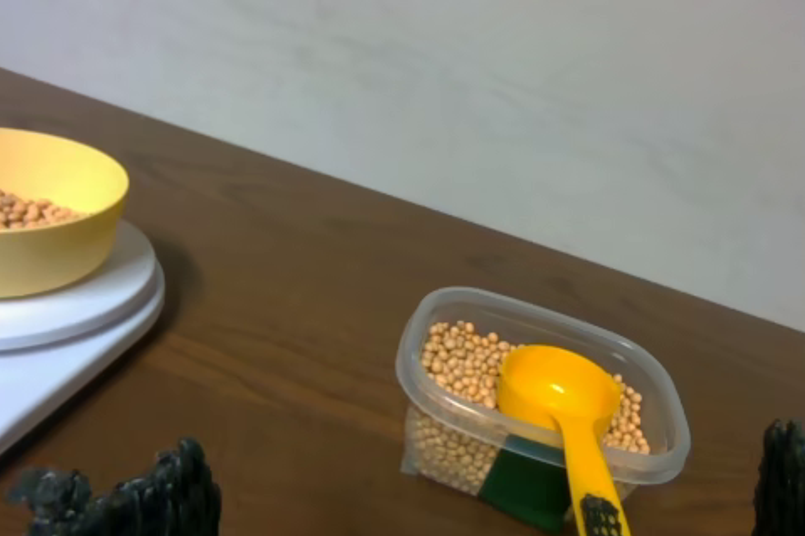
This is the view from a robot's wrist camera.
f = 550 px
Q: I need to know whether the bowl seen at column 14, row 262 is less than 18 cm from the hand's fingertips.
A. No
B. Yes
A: A
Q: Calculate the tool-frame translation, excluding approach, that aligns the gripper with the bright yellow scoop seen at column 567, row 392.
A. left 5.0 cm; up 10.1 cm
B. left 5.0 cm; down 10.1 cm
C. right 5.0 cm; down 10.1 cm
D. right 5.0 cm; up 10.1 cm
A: C
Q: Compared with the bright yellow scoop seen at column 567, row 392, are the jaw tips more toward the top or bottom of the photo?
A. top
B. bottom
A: B
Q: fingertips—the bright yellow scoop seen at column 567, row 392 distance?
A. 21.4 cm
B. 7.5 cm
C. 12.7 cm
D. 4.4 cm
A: A
